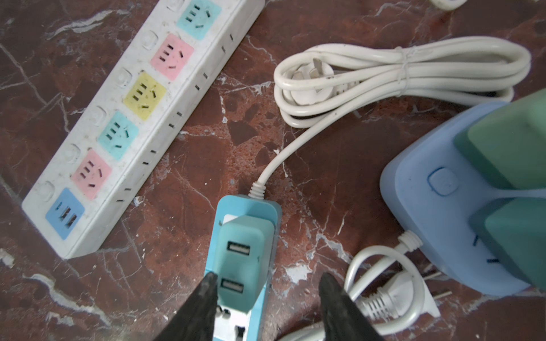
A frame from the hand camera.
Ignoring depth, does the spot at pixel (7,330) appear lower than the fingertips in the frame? yes
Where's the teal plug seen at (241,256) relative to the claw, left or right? left
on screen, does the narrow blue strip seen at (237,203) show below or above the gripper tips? above
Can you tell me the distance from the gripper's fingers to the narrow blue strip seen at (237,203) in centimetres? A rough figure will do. 7 cm
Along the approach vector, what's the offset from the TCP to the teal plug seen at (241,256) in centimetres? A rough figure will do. 1 cm
